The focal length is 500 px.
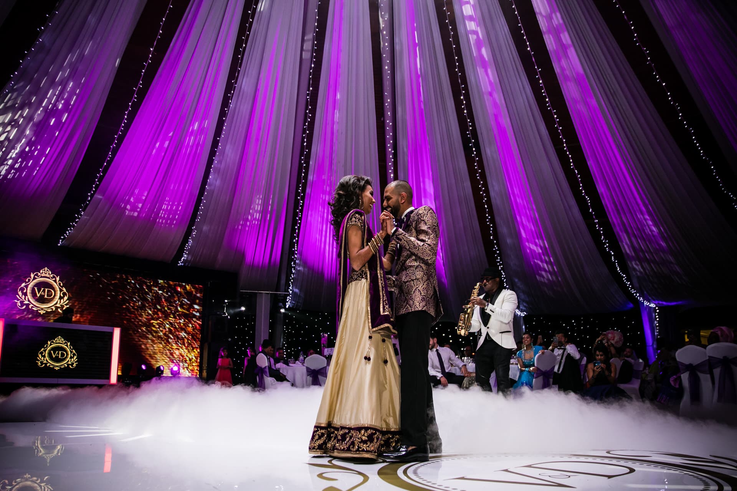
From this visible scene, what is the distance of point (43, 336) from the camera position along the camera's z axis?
5.61 metres

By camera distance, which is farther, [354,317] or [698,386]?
[698,386]

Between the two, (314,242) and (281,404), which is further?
(314,242)

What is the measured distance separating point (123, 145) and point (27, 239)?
328 cm

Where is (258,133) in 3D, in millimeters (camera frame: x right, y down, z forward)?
(-1362, -1391, 6180)

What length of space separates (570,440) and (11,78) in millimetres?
5508

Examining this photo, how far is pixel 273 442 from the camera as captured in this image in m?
2.55

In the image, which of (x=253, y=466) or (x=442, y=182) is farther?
(x=442, y=182)

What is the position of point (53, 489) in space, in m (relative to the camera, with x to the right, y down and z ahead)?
(-0.91, 0.70, 1.43)

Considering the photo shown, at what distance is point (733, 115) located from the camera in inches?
179

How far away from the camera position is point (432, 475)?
1669mm

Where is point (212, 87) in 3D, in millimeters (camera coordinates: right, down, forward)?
(-1702, -1732, 5438)

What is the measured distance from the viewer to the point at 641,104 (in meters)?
5.14

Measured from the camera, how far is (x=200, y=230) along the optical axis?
318 inches

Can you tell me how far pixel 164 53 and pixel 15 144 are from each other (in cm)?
188

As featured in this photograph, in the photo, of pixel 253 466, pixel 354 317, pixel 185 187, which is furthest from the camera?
pixel 185 187

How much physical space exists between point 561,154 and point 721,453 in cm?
592

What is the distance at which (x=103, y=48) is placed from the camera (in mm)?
4625

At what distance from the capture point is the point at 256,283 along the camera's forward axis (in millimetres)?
9906

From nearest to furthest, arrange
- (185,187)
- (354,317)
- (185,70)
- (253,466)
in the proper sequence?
1. (253,466)
2. (354,317)
3. (185,70)
4. (185,187)

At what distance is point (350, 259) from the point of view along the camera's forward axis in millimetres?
2303

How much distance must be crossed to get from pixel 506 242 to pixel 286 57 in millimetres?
5104

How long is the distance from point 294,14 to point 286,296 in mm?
7317
